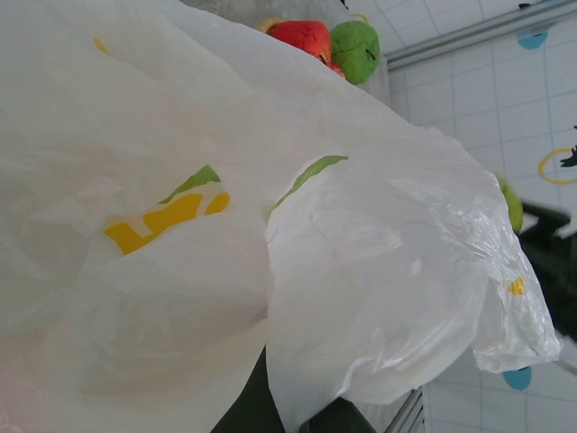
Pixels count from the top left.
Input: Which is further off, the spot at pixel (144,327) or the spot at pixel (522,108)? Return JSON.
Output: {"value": "spot at pixel (522,108)"}
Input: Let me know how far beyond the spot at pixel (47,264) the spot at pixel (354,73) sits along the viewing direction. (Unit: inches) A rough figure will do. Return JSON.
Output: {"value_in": 9}
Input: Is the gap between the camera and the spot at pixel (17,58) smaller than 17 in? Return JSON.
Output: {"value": true}
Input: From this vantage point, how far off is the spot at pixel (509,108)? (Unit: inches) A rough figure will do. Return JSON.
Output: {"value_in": 27}
